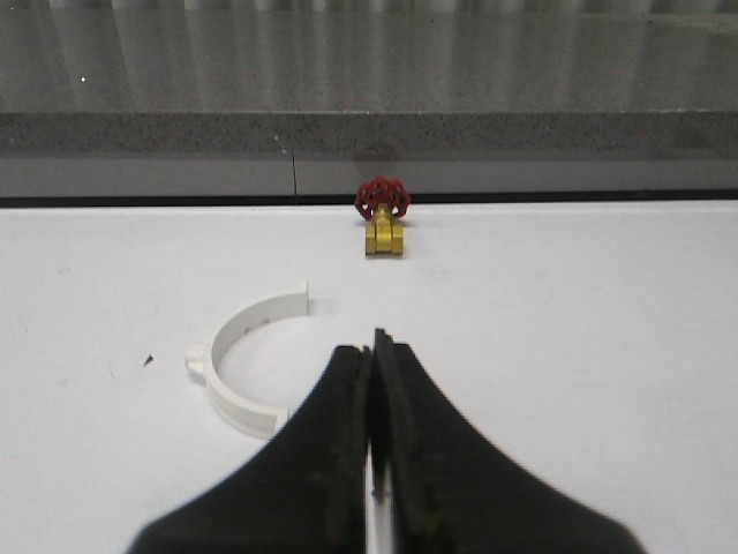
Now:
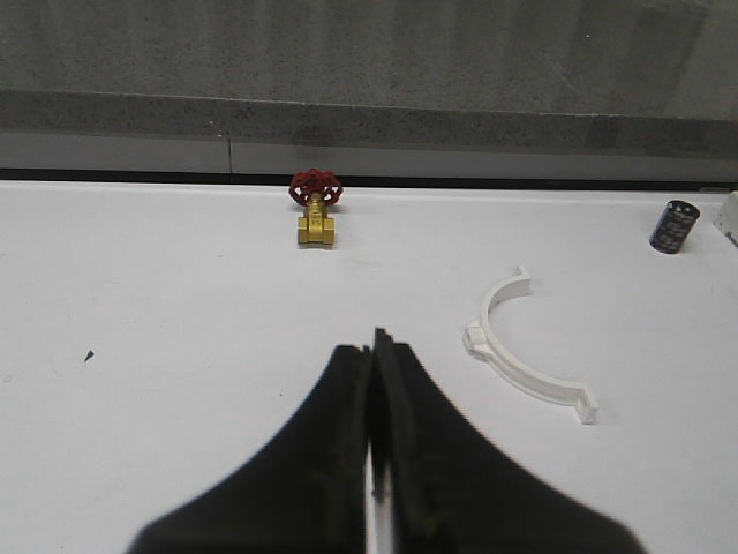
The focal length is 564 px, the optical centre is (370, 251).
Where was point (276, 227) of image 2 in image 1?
[342, 240]
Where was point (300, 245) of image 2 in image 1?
[367, 256]
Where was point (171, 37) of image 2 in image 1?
[237, 71]
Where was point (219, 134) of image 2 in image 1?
[284, 150]
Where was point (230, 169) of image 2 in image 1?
[295, 190]
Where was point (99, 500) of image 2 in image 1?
[154, 506]
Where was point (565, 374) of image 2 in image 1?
[686, 379]
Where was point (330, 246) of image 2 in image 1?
[399, 256]
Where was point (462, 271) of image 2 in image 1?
[548, 277]
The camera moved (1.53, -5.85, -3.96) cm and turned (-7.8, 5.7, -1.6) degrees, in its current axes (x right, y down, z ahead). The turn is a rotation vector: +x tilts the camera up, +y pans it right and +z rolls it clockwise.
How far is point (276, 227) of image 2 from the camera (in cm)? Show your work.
In image 1: (342, 240)
Lens distortion: small
With the camera's turn undone = (342, 240) rotated by (7.8, -5.7, 1.6) degrees = (286, 160)
Parallax in y = 160 - 227 = -67 px
Pixels from centre = 160 - 251 = -91 px
Depth = (focal length × move down - pixels from centre × move ahead) / parallax = (564 × (-5.85) - (-91) × (-3.96)) / (-67) = (-3299.4 - 360.36) / (-67) = -3659.76 / (-67) = 54.6 cm
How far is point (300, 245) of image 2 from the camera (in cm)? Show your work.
In image 1: (367, 256)
Lens distortion: small
With the camera's turn undone = (367, 256) rotated by (7.8, -5.7, 1.6) degrees = (311, 178)
Parallax in y = 178 - 245 = -67 px
Pixels from centre = 178 - 251 = -73 px
Depth = (focal length × move down - pixels from centre × move ahead) / parallax = (564 × (-5.85) - (-73) × (-3.96)) / (-67) = (-3299.4 - 289.08) / (-67) = -3588.48 / (-67) = 53.6 cm
